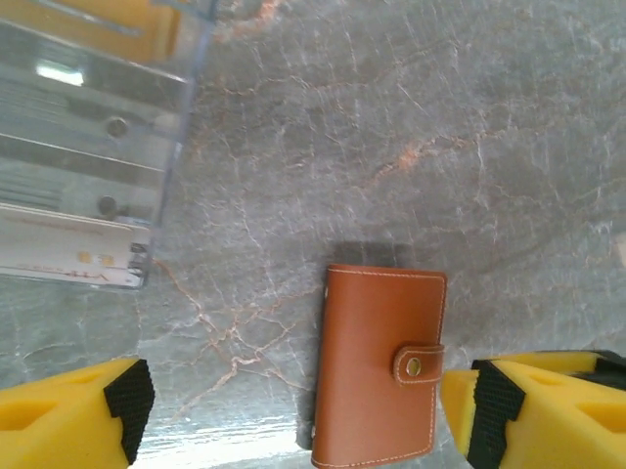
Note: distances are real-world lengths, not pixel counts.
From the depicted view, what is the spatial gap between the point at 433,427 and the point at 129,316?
7.00 inches

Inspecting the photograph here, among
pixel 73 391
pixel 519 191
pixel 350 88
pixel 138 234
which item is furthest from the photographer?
pixel 519 191

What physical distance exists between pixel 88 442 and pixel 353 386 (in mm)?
150

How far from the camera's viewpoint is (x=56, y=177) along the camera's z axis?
0.513 feet

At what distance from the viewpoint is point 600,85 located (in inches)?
12.39

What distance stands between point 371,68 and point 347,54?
0.055ft

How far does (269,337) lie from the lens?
198 millimetres

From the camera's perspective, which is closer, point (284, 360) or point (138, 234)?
point (138, 234)

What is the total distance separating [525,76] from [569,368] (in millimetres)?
205

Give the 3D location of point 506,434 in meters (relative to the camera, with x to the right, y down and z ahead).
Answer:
(0.042, 0.042, 0.081)

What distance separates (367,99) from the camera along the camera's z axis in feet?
0.727

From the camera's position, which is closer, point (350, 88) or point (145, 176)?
point (145, 176)

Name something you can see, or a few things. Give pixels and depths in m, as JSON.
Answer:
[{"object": "counter", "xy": [411, 128], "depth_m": 0.235}]

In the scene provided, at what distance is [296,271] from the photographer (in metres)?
0.204

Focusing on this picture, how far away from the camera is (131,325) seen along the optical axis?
0.171 meters

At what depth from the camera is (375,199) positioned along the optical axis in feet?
0.736

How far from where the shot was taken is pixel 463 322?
253 millimetres

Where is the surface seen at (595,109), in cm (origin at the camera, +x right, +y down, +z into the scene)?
(23.5, -10.3, 31.2)
